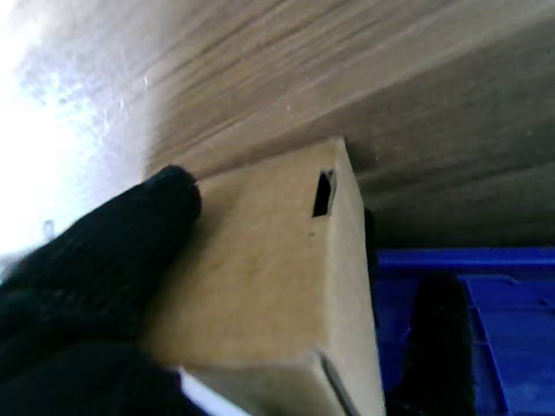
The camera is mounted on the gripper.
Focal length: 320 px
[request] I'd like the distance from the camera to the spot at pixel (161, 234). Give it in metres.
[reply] 0.079m
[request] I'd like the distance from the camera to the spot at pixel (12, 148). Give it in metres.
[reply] 0.136m
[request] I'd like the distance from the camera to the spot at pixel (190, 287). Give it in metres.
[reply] 0.075m
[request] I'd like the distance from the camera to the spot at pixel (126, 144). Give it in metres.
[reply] 0.133m
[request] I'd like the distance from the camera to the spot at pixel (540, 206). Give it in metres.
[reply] 0.165m
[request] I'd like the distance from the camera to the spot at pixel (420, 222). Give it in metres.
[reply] 0.180m
